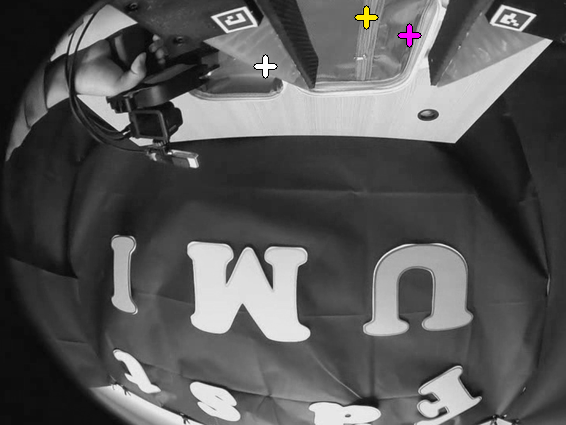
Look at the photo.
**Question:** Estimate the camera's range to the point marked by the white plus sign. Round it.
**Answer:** 11 cm.

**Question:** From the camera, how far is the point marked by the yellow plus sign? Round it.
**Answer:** 22 cm.

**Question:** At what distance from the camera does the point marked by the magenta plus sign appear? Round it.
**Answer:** 22 cm.

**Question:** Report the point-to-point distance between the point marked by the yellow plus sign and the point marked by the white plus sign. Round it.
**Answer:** 24 cm.

